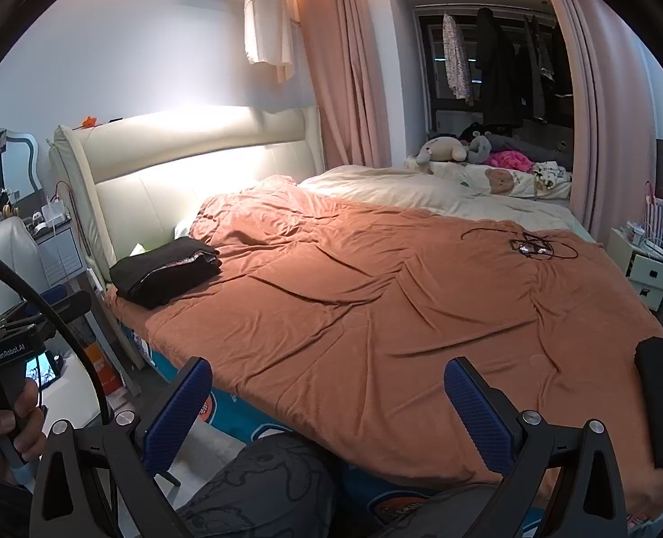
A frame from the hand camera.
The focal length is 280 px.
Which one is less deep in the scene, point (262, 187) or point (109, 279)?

point (109, 279)

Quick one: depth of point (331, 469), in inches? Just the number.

13.3

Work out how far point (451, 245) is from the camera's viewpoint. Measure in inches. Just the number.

33.1

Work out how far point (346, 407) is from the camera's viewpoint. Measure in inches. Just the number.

14.7

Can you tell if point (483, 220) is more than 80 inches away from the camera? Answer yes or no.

No

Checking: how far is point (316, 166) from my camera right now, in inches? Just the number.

80.5

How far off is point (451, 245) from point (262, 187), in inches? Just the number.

35.0

